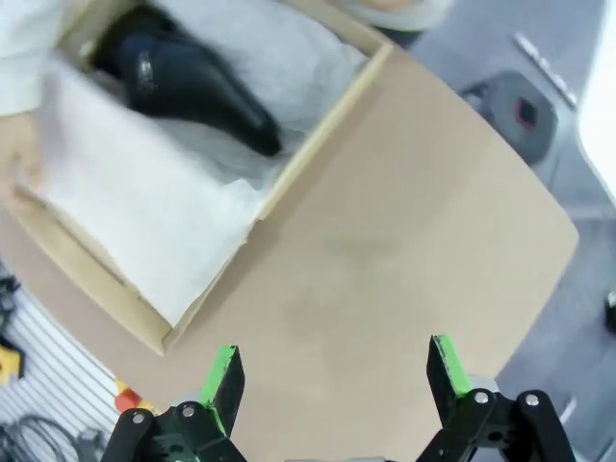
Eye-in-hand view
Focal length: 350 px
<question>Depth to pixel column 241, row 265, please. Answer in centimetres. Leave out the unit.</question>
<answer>41</answer>
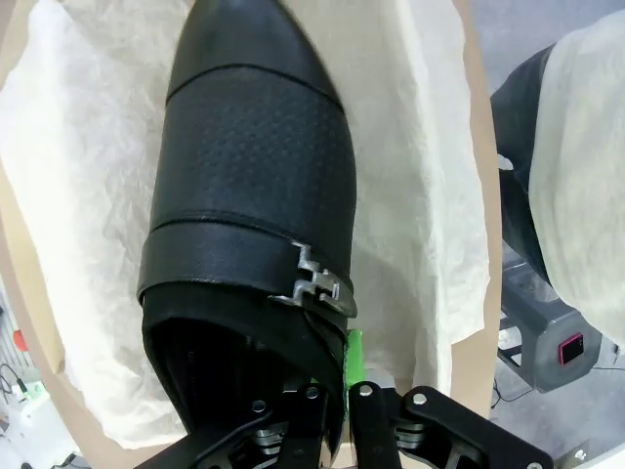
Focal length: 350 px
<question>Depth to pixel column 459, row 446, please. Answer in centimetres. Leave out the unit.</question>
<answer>8</answer>
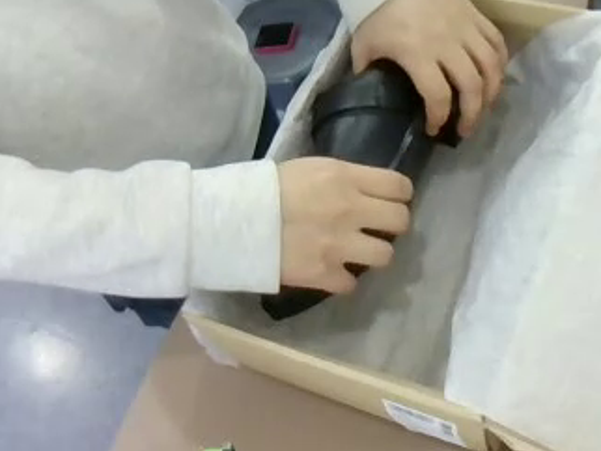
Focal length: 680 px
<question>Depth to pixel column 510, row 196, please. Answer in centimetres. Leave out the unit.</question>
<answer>43</answer>
